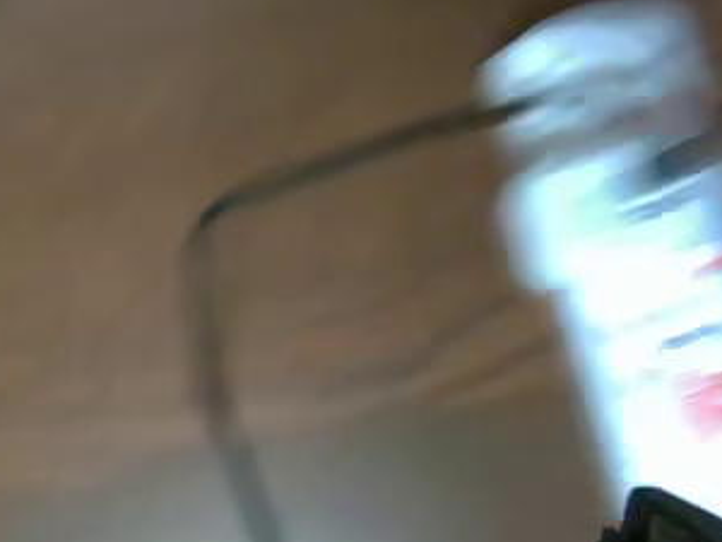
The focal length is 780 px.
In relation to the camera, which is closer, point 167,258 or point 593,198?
point 593,198

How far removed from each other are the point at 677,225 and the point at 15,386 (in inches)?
11.87

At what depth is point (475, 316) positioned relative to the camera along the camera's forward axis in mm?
371

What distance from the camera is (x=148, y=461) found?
366mm

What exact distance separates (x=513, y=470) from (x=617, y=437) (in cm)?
4.7

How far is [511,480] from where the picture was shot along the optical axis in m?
0.36

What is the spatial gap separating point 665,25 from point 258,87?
183mm

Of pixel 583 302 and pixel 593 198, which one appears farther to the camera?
pixel 583 302

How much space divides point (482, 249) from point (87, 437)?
0.683 ft

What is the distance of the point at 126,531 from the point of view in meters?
0.36

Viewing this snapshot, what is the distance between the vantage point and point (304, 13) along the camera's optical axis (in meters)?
0.39

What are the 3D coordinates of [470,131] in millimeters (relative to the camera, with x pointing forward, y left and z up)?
(380, -48, 64)

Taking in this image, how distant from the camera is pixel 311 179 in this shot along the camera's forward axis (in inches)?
14.93

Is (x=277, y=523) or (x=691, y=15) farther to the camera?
(x=691, y=15)

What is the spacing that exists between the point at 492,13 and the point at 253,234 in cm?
15.1

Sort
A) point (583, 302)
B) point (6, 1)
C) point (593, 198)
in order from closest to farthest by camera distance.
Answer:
point (593, 198) → point (583, 302) → point (6, 1)

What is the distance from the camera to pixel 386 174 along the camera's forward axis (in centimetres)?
37.9

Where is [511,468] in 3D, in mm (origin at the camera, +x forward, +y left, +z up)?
(364, -64, -87)

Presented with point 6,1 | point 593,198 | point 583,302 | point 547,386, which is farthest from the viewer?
point 6,1

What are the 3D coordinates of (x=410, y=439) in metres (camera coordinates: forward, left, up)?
(0.366, -0.021, -0.077)

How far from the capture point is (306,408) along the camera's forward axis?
0.37 m

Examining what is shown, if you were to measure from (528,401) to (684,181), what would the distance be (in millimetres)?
112

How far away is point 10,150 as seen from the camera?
1.257 feet
